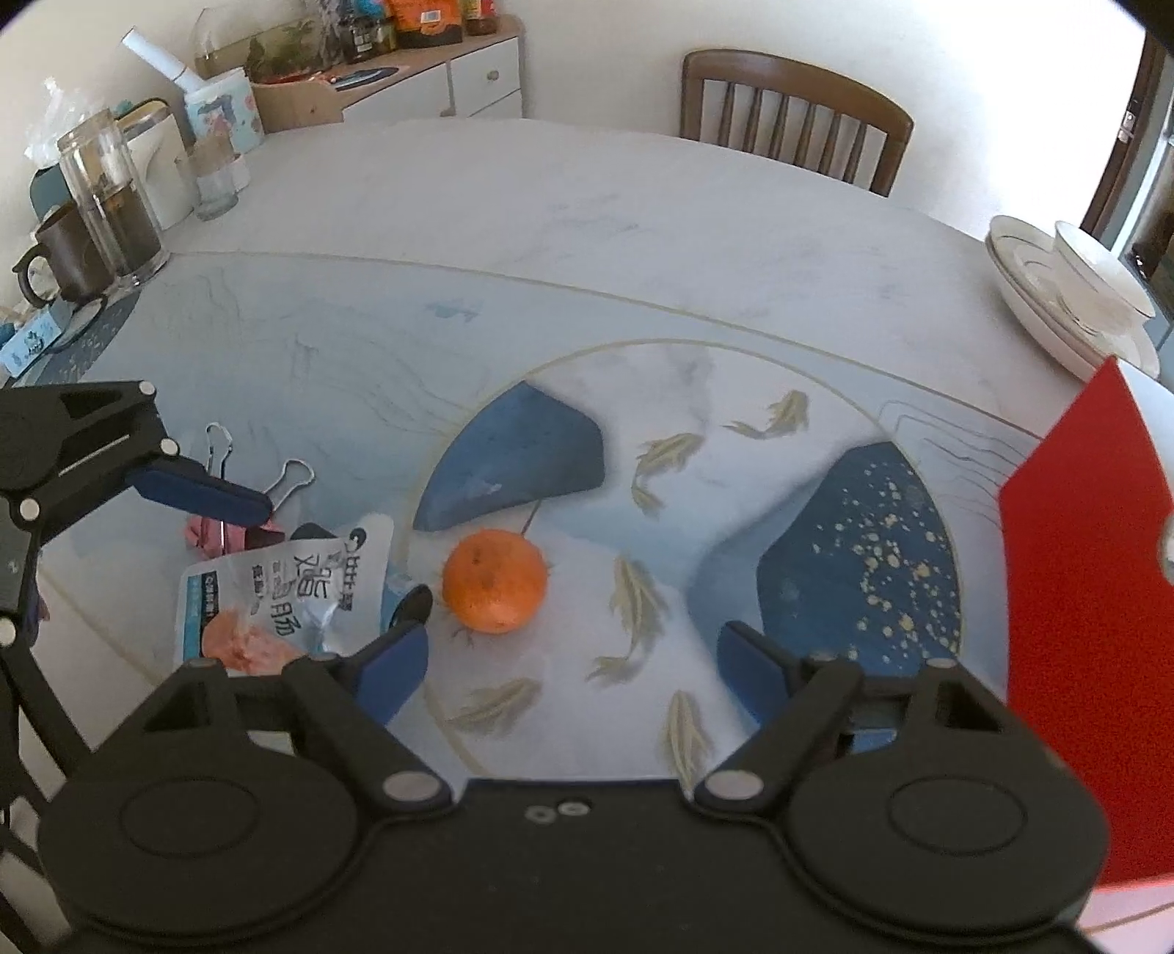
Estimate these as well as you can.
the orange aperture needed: 3.7 centimeters.
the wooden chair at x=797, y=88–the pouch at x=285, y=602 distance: 111.4 centimeters.
